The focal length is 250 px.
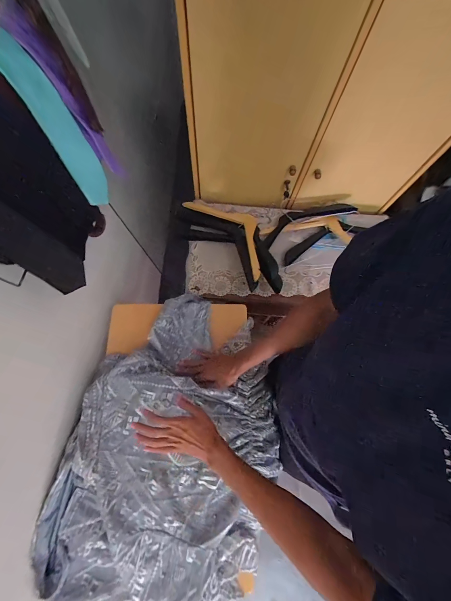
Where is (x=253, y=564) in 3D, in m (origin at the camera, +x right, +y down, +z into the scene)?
(0.058, 0.557, 0.526)

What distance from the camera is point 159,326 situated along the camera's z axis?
0.66m

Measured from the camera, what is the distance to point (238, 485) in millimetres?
411

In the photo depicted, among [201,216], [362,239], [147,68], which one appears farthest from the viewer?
[201,216]

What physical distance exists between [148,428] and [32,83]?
0.58 meters

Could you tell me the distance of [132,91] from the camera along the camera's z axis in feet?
2.29

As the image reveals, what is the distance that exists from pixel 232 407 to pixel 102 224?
0.54m

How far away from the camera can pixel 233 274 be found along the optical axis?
86.7 centimetres

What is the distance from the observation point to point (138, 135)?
30.94 inches

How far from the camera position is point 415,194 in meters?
0.90

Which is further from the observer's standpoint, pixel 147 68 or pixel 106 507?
pixel 147 68

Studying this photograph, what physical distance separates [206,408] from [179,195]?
0.77m

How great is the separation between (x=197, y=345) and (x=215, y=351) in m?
0.05

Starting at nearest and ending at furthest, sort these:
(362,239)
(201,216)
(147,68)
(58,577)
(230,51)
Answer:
(362,239), (58,577), (230,51), (147,68), (201,216)

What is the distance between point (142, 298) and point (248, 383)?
0.60 meters

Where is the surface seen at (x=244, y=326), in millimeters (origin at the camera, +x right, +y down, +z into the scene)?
(54, 75, 714)

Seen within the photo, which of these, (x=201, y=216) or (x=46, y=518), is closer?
(x=46, y=518)

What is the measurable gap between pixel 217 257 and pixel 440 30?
68.0 cm

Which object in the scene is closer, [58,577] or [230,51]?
[58,577]

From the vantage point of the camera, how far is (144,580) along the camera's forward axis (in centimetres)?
48.5

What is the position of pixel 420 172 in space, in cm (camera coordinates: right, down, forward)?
(62.3, -41.0, 82.3)

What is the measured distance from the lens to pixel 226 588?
20.63 inches

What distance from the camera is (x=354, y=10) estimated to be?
1.491 feet
